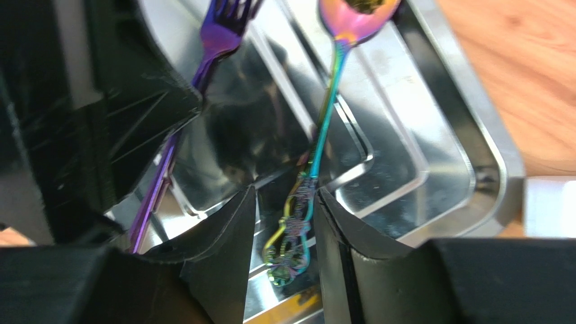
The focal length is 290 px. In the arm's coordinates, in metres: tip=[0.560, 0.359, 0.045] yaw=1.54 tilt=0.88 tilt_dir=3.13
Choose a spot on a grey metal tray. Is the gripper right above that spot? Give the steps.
Grey metal tray: pixel (423, 167)
Going straight down, the gripper lands at: (284, 191)
Error right in the picture ≈ 0.078 m
Error up in the picture ≈ 0.013 m
Picture right, in the arm's axes = (cos(yaw), sin(yaw)) = (cos(1.54), sin(1.54)) = (0.031, 1.000)
Picture up, in the arm's axes = (-sin(yaw), cos(yaw)) = (-1.000, 0.031)
Move = error right * picture right + error up * picture up = 0.078 * (0.031, 1.000) + 0.013 * (-1.000, 0.031) = (-0.011, 0.078) m
Goal = tip + move = (0.560, 0.359) + (-0.011, 0.078) = (0.549, 0.437) m
Distance to move = sqrt((-0.011)^2 + 0.078^2) = 0.079 m
Lined up (within 0.02 m)? 0.079 >= 0.02, so no
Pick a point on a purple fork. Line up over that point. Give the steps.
Purple fork: pixel (222, 29)
Going straight down, the gripper lands at: (284, 191)
Error right in the picture ≈ -0.033 m
Error up in the picture ≈ 0.090 m
Picture right, in the arm's axes = (cos(yaw), sin(yaw)) = (cos(1.54), sin(1.54)) = (0.031, 1.000)
Picture up, in the arm's axes = (-sin(yaw), cos(yaw)) = (-1.000, 0.031)
Move = error right * picture right + error up * picture up = -0.033 * (0.031, 1.000) + 0.090 * (-1.000, 0.031) = (-0.091, -0.030) m
Goal = tip + move = (0.560, 0.359) + (-0.091, -0.030) = (0.469, 0.329) m
Distance to move = sqrt((-0.091)^2 + (-0.030)^2) = 0.096 m
Lined up before the move (within 0.02 m)? 0.096 >= 0.02, so no
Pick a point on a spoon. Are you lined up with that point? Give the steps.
Spoon: pixel (353, 18)
Going straight down, the gripper lands at: (284, 191)
Error right in the picture ≈ 0.035 m
Error up in the picture ≈ 0.088 m
Picture right, in the arm's axes = (cos(yaw), sin(yaw)) = (cos(1.54), sin(1.54)) = (0.031, 1.000)
Picture up, in the arm's axes = (-sin(yaw), cos(yaw)) = (-1.000, 0.031)
Move = error right * picture right + error up * picture up = 0.035 * (0.031, 1.000) + 0.088 * (-1.000, 0.031) = (-0.087, 0.038) m
Goal = tip + move = (0.560, 0.359) + (-0.087, 0.038) = (0.473, 0.397) m
Distance to move = sqrt((-0.087)^2 + 0.038^2) = 0.095 m
Lined up (within 0.02 m)? 0.095 >= 0.02, so no
